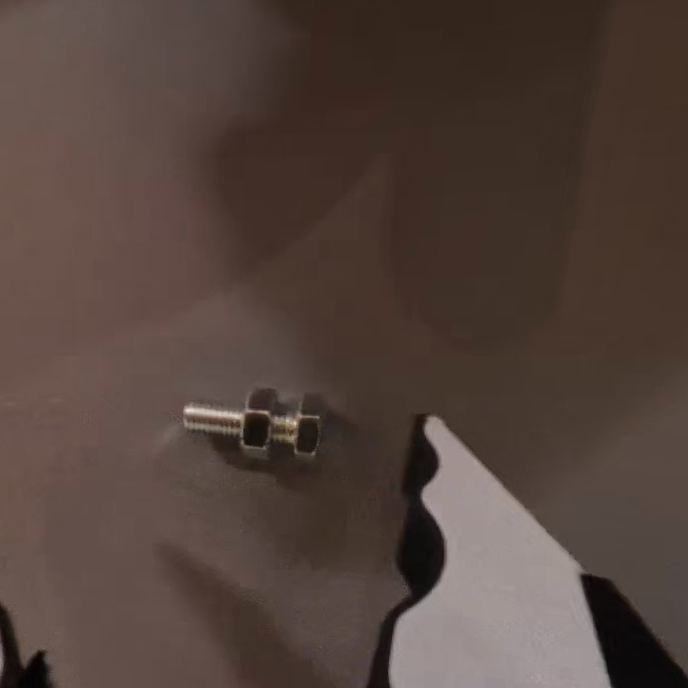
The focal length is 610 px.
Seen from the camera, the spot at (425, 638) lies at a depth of 0.076 metres.
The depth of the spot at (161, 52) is 0.165 metres.
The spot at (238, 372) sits 0.172 metres from the camera.
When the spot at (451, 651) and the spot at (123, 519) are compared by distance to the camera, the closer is the spot at (451, 651).
